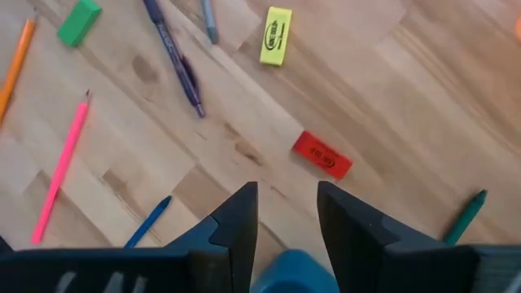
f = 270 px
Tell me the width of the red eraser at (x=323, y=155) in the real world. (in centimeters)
2.1 cm.

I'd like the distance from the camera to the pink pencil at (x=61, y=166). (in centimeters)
27.3 cm.

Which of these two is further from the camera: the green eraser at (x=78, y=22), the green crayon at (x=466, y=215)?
The green eraser.

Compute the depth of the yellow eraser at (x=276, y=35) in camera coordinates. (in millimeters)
228 mm.

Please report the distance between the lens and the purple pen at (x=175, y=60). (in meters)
0.243 m.

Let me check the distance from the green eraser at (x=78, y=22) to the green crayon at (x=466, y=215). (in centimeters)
39.4 cm.

